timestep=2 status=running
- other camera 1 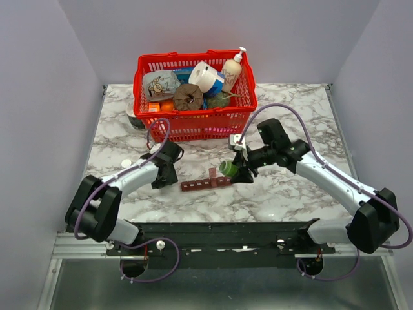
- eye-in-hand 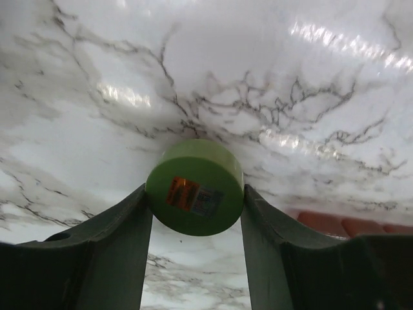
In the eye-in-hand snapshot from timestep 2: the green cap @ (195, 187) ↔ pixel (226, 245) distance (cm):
7.3
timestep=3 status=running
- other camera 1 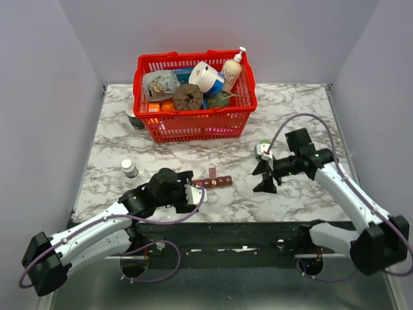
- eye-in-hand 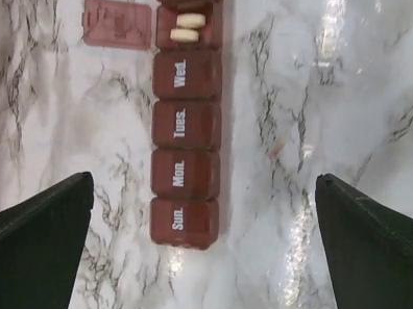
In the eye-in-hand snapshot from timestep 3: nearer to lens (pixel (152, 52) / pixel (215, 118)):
pixel (215, 118)
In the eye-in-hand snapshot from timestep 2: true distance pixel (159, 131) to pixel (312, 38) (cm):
8.7
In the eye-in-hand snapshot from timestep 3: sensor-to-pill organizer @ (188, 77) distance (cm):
23.1
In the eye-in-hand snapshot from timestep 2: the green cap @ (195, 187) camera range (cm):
12.0
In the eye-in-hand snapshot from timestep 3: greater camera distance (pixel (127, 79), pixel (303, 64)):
pixel (127, 79)
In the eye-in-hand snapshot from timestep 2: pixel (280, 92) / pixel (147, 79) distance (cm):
6.6
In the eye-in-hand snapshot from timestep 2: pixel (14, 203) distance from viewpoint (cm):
16.1
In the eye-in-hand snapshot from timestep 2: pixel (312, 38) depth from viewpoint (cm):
11.4
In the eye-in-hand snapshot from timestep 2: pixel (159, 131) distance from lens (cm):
13.7
